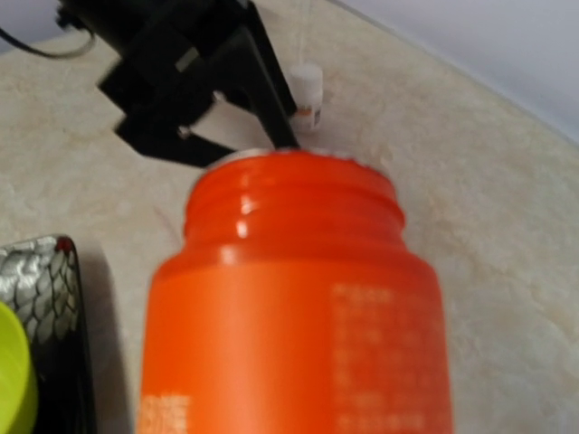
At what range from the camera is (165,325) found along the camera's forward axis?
6.3 centimetres

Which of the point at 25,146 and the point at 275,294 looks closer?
the point at 275,294

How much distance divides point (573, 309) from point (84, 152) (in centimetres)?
42.3

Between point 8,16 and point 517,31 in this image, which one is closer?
point 517,31

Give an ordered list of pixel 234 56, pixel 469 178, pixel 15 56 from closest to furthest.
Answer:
pixel 234 56
pixel 469 178
pixel 15 56

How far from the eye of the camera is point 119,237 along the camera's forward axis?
1.083 ft

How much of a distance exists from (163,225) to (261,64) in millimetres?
194

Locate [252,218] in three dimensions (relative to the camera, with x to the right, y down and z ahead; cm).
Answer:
(-0.5, 0.0, 6.6)

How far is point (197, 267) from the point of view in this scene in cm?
6.2

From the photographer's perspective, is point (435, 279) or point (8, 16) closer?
point (435, 279)

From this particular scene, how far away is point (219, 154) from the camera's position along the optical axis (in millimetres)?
200

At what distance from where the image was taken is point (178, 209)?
0.35 m

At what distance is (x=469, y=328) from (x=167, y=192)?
0.25 metres

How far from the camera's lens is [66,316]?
0.843 ft

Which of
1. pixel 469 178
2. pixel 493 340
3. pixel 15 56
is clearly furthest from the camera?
pixel 15 56

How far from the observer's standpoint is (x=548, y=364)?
263 mm

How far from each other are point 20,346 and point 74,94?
1.155 feet

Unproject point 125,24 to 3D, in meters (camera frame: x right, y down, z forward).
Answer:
(-0.074, -0.089, 0.198)

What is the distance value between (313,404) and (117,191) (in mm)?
348

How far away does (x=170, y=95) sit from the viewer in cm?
17.6

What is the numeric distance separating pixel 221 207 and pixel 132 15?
0.17 meters

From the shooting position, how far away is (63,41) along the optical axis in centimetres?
58.7

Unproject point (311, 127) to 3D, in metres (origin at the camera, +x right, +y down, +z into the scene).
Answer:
(0.025, -0.084, 0.427)
